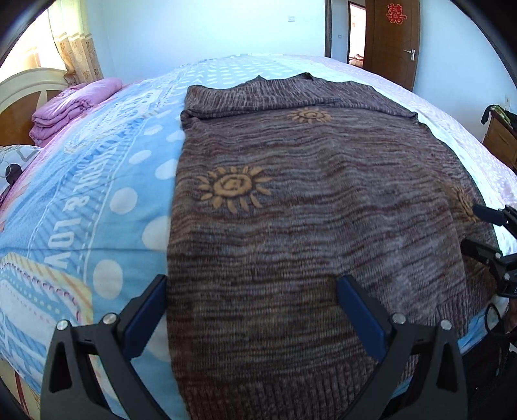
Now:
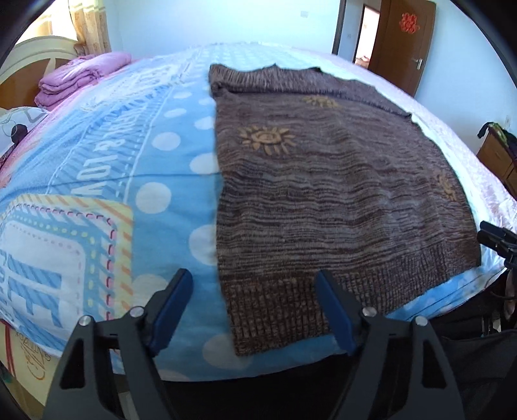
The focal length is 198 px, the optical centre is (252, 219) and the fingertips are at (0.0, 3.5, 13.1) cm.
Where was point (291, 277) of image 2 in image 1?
[256, 381]
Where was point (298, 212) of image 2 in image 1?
[269, 299]
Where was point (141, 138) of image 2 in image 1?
[102, 195]
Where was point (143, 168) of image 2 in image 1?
[99, 239]
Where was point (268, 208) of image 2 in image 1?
[228, 297]
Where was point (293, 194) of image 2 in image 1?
[263, 272]
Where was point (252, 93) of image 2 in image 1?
[227, 118]
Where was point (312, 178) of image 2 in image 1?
[292, 242]
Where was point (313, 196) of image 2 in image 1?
[291, 273]
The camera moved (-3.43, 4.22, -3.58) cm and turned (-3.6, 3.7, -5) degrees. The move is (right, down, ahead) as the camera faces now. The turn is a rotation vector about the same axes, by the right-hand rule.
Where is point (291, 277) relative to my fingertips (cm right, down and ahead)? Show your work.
In image 1: (256, 381)
Lens distortion: too large to triangulate
Depth ≈ 11.6 cm
Right of the camera ≈ 2.4 cm
Down from the camera ≈ 3.5 cm
Offset = (right, down, depth) − fingertips = (2.4, 3.5, 11.6) − (0.0, 3.5, 13.1) = (2.4, 0.0, -1.5) cm
Between the fingers? maybe
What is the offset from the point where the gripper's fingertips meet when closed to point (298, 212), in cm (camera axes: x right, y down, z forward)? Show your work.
In image 1: (269, 299)
Lens distortion: small
With the camera's turn undone = (269, 299) rotated by (3.6, -3.7, 5) degrees = (250, 285)
Disparity in y = 285 − 212 = 73 px
Pixels from centre = 285 − 219 = 66 px
Depth = (focal length × move down − pixels from centre × move ahead) ÷ disparity = (198 × 4.22 − 66 × (-3.58)) ÷ 73 = (835.56 − (-236.28)) ÷ 73 = 1071.84 ÷ 73 = 14.7 cm
Right of the camera = (x − centre x) × depth ÷ focal length = (298 − 252) × 14.7 ÷ 198 = 3.4 cm
Down from the camera = (y − centre y) × depth ÷ focal length = (212 − 219) × 14.7 ÷ 198 = -0.5 cm
Offset = (right, down, depth) − fingertips = (3.4, -0.5, 14.7) − (0.0, 3.5, 13.1) = (3.4, -4.0, 1.6) cm
Between the fingers? no
